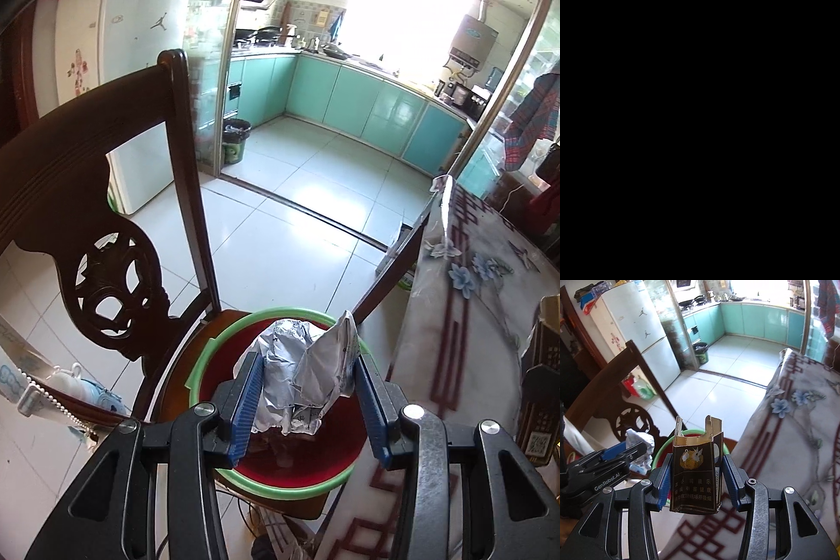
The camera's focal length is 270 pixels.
From the lens, the white tiled floor located at column 283, row 248 is about 1.3 meters away.
From the lens, the surface at column 231, row 135 is about 1.5 meters away.
From the lens, the surface at column 204, row 162 is about 1.6 meters away.
From the lens, the surface at column 110, row 225 is about 0.3 meters away.
From the lens, the carved dark wooden chair located at column 103, row 267 is about 0.3 meters away.
From the lens, the surface at column 321, row 263 is about 1.3 meters away.
The range from the camera to the surface at column 237, row 210 is 1.5 meters.
Of the surface at column 399, row 445 and the surface at column 390, row 510, the shallower in depth is the surface at column 399, row 445.
